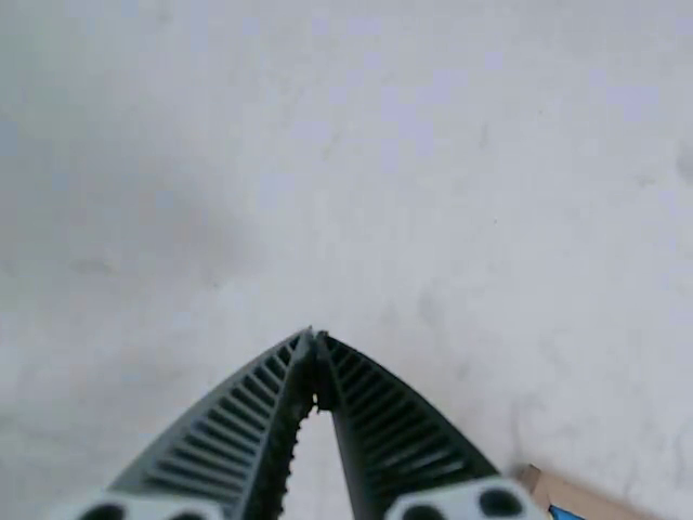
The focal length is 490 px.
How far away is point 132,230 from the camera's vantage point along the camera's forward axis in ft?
0.519

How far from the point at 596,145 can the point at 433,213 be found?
0.079 meters

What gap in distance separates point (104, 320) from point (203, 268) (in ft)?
0.111

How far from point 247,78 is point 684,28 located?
0.655ft

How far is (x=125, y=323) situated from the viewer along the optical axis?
156 mm

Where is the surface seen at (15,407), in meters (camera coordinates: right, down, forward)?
(-0.100, 0.044, 0.148)

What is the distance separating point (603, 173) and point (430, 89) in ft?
0.269

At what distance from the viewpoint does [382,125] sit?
7.14 inches

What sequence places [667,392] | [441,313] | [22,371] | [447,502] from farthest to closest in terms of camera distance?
1. [667,392]
2. [441,313]
3. [22,371]
4. [447,502]

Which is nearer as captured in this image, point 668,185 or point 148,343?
point 148,343

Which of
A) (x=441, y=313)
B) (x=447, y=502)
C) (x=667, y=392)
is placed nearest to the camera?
(x=447, y=502)

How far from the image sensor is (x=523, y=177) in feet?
0.637

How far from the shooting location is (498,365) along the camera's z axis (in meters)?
0.187

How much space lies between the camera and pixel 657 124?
0.697 feet

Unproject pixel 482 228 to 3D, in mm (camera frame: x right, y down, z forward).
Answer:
(53, -13, 189)

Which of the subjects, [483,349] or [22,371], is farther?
[483,349]

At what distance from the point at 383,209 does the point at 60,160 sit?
0.353 ft

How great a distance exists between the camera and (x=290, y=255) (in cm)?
17.0

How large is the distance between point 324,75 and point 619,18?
0.447ft

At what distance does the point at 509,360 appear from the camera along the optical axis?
188 mm

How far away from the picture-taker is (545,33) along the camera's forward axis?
201 mm

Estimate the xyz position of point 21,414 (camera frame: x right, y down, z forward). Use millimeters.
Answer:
(-98, 46, 148)

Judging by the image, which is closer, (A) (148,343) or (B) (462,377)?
(A) (148,343)
